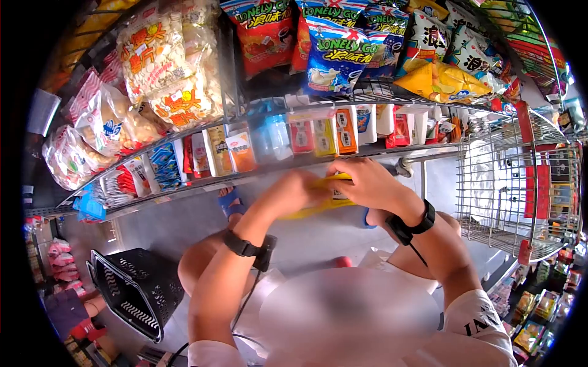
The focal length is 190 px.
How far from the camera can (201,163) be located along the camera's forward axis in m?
0.57

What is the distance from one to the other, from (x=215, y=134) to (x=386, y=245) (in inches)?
33.81

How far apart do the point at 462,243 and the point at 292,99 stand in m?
0.58

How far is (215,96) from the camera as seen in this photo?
31.4 centimetres

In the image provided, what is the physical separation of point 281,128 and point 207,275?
44.1 cm

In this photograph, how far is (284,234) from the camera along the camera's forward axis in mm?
791

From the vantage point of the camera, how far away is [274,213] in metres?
0.30

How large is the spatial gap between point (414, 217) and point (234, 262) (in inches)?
11.97

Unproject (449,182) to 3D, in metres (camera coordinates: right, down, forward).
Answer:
(0.814, -0.038, 0.874)

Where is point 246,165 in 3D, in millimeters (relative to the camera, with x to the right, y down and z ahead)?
(-208, -80, 600)

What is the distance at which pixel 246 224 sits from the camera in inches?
10.89

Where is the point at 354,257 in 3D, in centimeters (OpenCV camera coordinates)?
(21.2, 31.6, 81.1)

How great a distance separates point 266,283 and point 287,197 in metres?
0.25

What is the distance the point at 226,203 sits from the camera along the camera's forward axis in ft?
2.53

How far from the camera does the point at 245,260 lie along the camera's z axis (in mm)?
278

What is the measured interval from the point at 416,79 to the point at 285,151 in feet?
1.44

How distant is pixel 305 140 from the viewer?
602 millimetres

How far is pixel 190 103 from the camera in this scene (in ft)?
0.82
